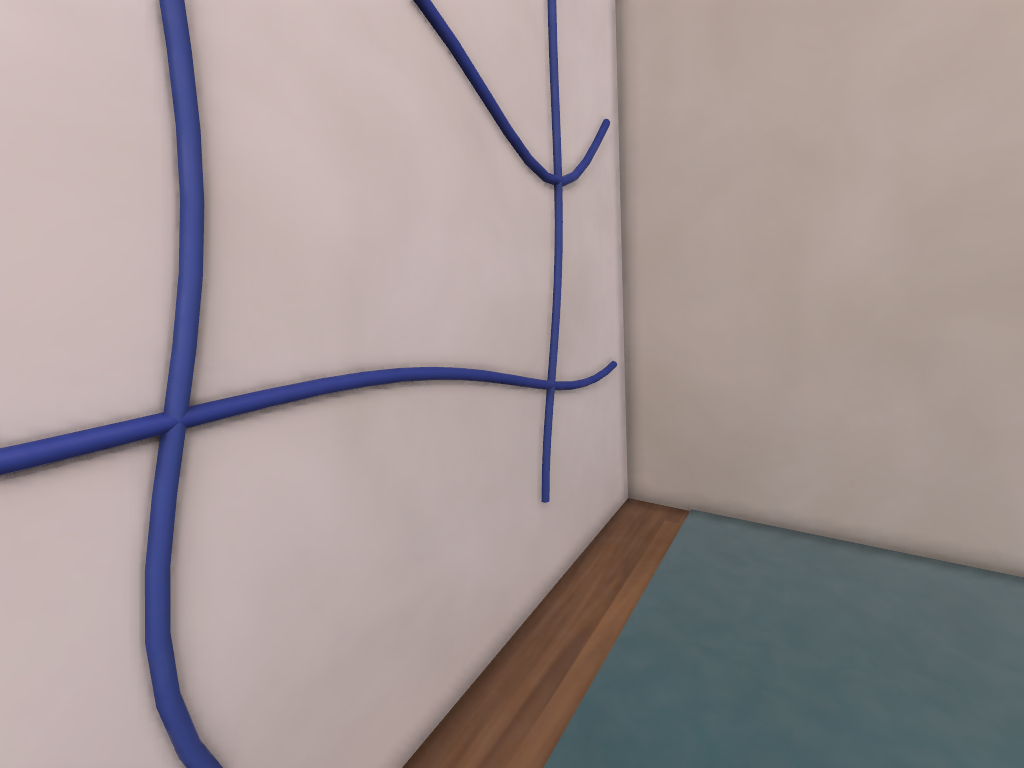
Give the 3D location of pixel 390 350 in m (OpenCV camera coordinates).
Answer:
(-0.132, -0.036, 0.522)

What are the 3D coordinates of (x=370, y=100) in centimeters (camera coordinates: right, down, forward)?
(-14.1, -28.2, 47.9)

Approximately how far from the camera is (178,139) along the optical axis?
0.341m

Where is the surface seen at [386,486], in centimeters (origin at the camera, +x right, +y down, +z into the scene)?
(-13.8, 11.3, 53.1)

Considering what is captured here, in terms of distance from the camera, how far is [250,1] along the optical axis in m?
0.379

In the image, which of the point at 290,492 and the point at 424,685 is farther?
the point at 424,685

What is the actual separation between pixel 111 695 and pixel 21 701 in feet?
0.162

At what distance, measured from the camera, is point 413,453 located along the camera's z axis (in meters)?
0.562

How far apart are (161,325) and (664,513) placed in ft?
3.349

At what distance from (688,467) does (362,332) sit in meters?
0.838

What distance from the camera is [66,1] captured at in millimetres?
292

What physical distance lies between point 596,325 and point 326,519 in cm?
65.2

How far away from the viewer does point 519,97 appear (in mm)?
689

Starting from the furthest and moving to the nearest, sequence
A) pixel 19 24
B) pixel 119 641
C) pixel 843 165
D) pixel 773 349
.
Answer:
pixel 773 349
pixel 843 165
pixel 119 641
pixel 19 24

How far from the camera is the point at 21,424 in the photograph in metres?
0.288

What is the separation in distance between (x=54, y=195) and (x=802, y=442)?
1.086 metres

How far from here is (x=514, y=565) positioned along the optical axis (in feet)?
2.509

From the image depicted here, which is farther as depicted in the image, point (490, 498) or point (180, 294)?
point (490, 498)

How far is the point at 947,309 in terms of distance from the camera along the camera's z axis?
77.3 centimetres

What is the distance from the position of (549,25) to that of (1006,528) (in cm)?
109.8

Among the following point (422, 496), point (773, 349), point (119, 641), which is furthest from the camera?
point (773, 349)

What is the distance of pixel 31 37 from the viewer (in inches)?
11.05

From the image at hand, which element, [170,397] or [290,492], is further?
[290,492]
